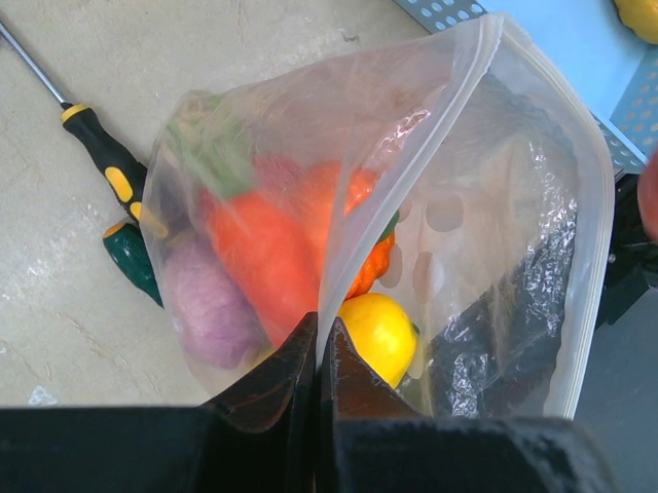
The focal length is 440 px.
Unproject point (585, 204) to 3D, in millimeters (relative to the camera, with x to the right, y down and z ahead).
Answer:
(90, -15, 150)

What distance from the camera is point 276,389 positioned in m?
0.08

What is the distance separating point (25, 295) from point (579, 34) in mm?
500

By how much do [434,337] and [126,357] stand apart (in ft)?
0.75

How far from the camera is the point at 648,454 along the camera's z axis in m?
0.53

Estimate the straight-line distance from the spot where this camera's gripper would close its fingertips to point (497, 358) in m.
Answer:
0.09

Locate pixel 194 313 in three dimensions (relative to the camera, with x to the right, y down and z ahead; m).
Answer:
(-0.064, 0.032, 0.216)

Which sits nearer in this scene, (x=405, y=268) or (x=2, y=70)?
(x=405, y=268)

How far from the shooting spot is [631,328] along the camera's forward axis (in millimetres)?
480

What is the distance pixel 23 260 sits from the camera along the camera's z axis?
0.973ft

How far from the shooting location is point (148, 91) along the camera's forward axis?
303mm

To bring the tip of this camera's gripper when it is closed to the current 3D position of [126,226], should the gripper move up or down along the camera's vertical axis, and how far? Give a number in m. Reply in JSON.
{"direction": "up", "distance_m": 0.038}

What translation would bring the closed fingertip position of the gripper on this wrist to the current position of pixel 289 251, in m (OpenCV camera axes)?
(-0.014, -0.023, 0.027)

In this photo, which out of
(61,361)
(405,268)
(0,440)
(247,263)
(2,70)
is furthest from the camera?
(61,361)

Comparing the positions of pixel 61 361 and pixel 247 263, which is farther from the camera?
pixel 61 361

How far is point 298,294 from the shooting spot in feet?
0.56

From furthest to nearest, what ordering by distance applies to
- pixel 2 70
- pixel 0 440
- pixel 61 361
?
pixel 61 361
pixel 2 70
pixel 0 440

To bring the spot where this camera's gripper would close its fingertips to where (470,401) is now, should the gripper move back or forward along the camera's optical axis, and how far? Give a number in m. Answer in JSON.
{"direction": "forward", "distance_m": 0.054}

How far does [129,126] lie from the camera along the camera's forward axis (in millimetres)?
302

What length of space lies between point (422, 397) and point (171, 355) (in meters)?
0.20

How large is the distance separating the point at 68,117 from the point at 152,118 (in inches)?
1.98

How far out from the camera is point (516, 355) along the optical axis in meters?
0.18

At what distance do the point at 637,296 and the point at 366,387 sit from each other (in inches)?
20.16

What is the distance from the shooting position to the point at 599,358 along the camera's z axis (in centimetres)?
47.2

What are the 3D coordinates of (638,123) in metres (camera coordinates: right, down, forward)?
(0.289, -0.115, 0.399)

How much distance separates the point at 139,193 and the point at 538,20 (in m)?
0.36
